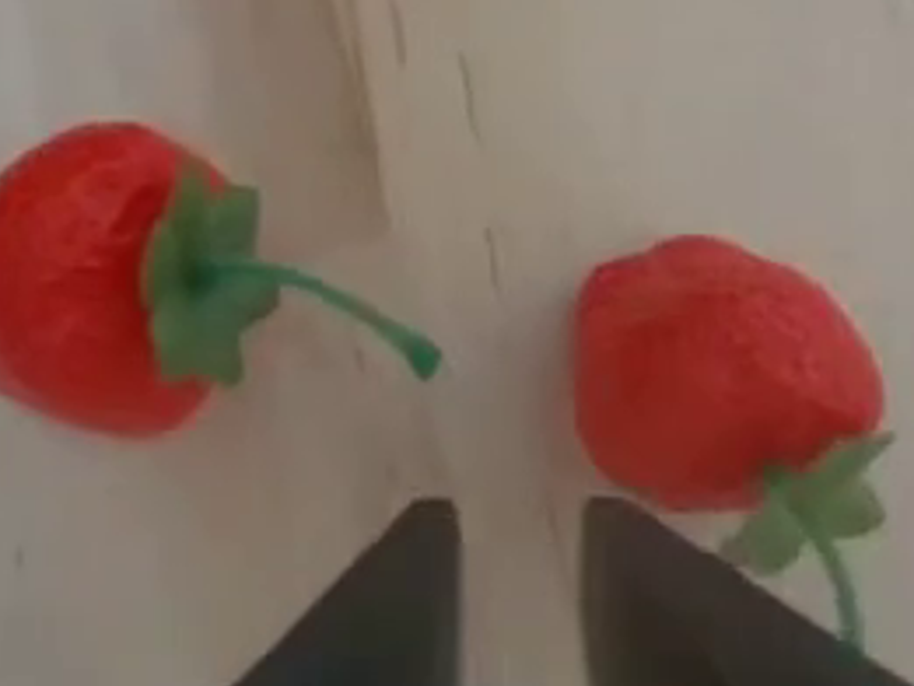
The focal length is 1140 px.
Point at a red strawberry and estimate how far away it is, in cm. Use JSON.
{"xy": [120, 285], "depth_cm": 13.3}
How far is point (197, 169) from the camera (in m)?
0.140
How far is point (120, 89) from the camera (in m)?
0.169
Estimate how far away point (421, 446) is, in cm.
17.0
